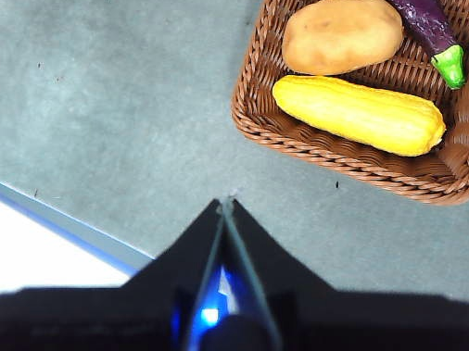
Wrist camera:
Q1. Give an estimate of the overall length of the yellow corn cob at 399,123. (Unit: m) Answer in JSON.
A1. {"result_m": 0.131}

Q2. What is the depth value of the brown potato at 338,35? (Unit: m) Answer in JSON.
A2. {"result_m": 0.311}

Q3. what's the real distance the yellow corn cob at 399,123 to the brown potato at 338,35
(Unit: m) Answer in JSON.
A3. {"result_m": 0.078}

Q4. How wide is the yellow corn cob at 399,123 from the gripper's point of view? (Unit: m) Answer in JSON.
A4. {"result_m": 0.041}

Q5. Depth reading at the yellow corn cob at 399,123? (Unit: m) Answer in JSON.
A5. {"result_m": 0.305}

